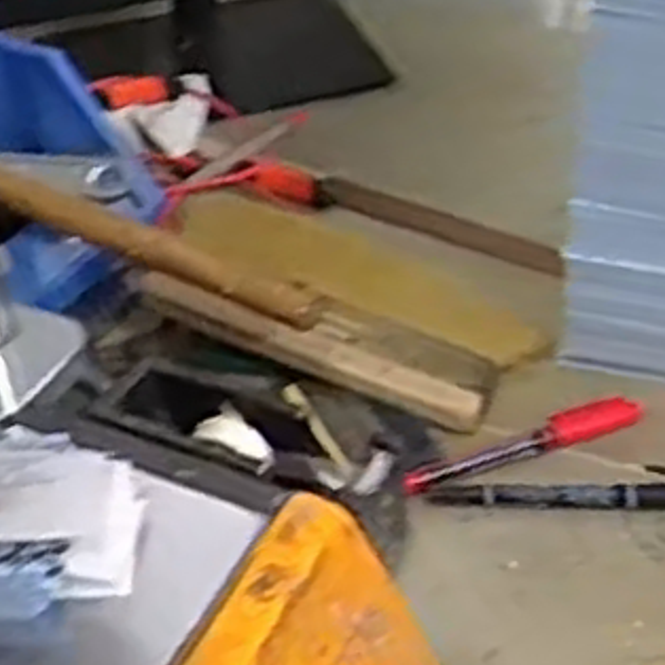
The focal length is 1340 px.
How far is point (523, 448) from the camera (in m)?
0.620
